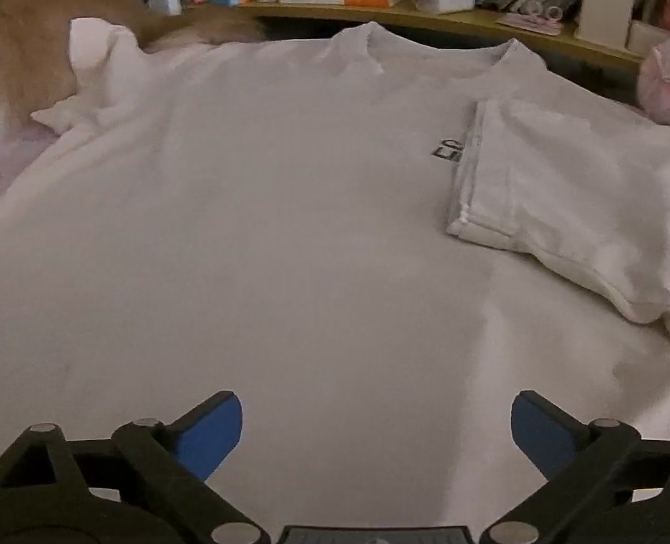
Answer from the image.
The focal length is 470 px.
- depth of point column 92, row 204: 31.1 cm
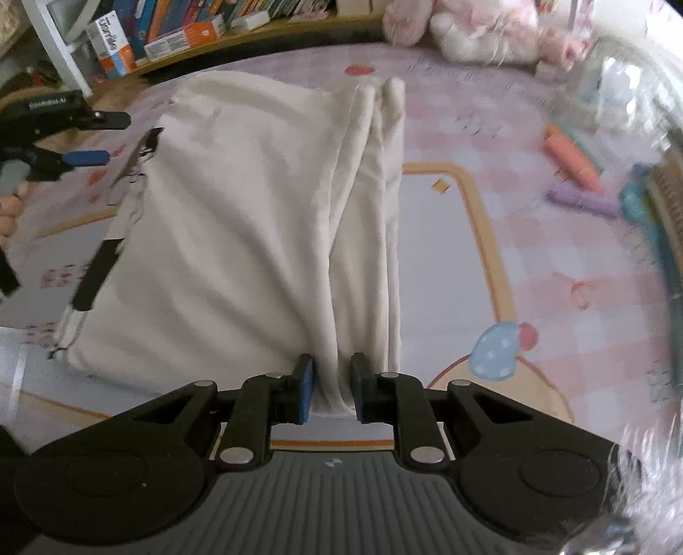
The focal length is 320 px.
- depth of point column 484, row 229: 21.0 cm
